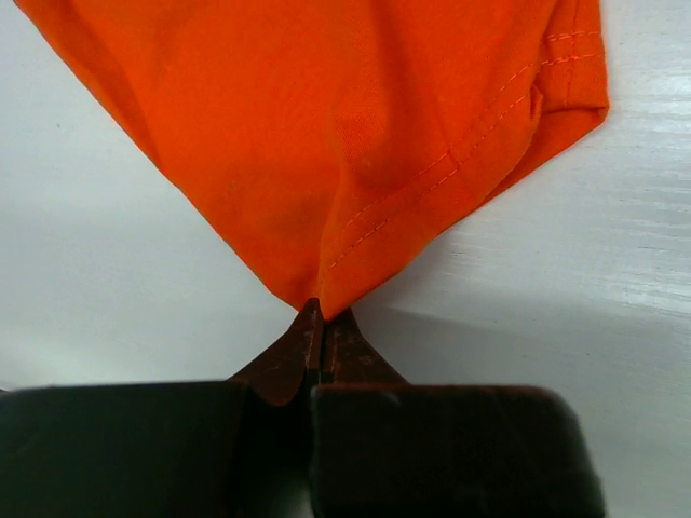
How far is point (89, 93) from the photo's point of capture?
0.613ft

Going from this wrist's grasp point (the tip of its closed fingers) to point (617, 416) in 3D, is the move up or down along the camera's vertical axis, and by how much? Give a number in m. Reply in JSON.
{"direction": "down", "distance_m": 0.029}

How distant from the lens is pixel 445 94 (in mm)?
124

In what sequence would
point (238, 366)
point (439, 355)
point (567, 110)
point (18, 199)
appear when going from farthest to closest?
point (18, 199)
point (238, 366)
point (439, 355)
point (567, 110)

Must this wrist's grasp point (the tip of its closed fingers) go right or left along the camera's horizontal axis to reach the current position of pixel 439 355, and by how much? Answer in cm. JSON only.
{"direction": "right", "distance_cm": 3.7}

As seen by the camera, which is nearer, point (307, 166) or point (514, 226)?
point (514, 226)

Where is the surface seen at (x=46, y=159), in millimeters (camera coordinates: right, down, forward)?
(-149, -52, 206)

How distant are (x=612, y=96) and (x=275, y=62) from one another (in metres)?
0.105

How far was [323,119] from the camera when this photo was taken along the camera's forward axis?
14.1 centimetres

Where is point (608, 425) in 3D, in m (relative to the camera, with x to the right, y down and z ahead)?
(0.079, 0.049, 0.126)

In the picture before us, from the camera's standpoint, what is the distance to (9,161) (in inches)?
8.57

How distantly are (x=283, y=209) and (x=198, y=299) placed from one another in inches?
2.44

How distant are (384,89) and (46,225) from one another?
0.191 metres

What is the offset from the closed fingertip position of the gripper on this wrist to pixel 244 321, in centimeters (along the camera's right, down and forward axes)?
(-3.7, 0.7, 2.5)

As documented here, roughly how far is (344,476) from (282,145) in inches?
5.32

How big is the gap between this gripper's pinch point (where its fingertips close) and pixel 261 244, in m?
0.038

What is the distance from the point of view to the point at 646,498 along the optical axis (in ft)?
0.413

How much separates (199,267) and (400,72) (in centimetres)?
11.2

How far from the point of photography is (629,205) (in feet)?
0.374

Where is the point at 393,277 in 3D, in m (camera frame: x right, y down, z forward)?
(0.015, 0.004, 0.146)

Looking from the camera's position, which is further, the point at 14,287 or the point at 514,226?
the point at 14,287

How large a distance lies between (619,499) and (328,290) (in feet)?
0.363

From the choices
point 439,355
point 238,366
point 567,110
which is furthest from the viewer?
point 238,366

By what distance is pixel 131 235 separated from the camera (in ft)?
0.630

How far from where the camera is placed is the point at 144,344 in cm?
20.2

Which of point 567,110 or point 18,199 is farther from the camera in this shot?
point 18,199

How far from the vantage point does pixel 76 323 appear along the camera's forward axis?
0.723ft
